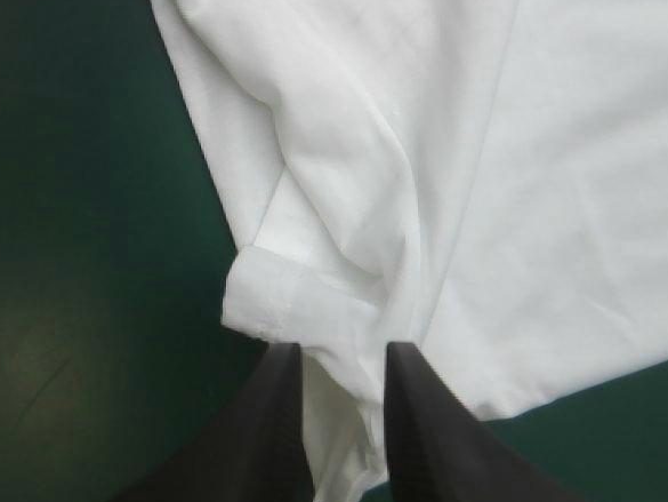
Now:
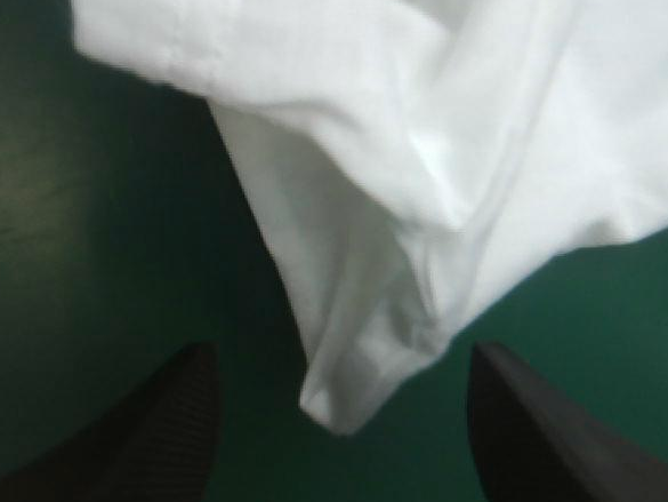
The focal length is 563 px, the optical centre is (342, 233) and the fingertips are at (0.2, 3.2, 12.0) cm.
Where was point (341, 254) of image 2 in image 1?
[336, 424]
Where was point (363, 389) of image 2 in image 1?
[344, 497]
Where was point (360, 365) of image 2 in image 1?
[343, 483]
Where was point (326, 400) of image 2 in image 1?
out of view
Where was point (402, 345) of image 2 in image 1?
[363, 467]
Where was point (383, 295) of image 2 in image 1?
[354, 442]
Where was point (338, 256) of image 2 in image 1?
[334, 426]
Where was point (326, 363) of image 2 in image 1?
[325, 488]
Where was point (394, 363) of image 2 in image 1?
[359, 479]
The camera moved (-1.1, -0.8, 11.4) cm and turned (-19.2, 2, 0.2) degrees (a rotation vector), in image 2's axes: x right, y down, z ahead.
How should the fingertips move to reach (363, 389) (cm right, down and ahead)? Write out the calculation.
In image 1: (344, 497)
Lens distortion: small
Corrected for the turn = (344, 497) rotated by (19.2, -2, -0.2) degrees = (325, 291)
Shift in y = 291 - 389 = -98 px
Pixels from centre = 291 - 233 = 58 px
Depth = (focal length * move down - pixels from centre * move ahead) / shift = (563 * (-0.8) - 58 * 11.4) / (-98) = (-450.4 - 661.2) / (-98) = -1111.6 / (-98) = 11.3 cm
Right of the camera = (x - centre x) * depth / focal length = (363 - 342) * 11.3 / 563 = 0.4 cm
Down from the camera = (y - centre y) * depth / focal length = (389 - 233) * 11.3 / 563 = 3.1 cm
From the fingertips = (right, down, depth) - fingertips = (0.4, 3.1, 11.3) - (0.2, 3.2, 12.0) = (0.2, -0.1, -0.7) cm
Between the fingers? yes
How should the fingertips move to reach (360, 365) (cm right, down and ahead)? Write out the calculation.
In image 1: (343, 483)
Lens distortion: small
Corrected for the turn = (343, 483) rotated by (19.2, -2, -0.2) degrees = (324, 280)
Shift in y = 280 - 365 = -85 px
Pixels from centre = 280 - 233 = 47 px
Depth = (focal length * move down - pixels from centre * move ahead) / shift = (563 * (-0.8) - 47 * 11.4) / (-85) = (-450.4 - 535.8) / (-85) = -986.2 / (-85) = 11.6 cm
Right of the camera = (x - centre x) * depth / focal length = (360 - 342) * 11.6 / 563 = 0.4 cm
Down from the camera = (y - centre y) * depth / focal length = (365 - 233) * 11.6 / 563 = 2.7 cm
From the fingertips = (right, down, depth) - fingertips = (0.4, 2.7, 11.6) - (0.2, 3.2, 12.0) = (0.2, -0.5, -0.4) cm
Between the fingers? yes
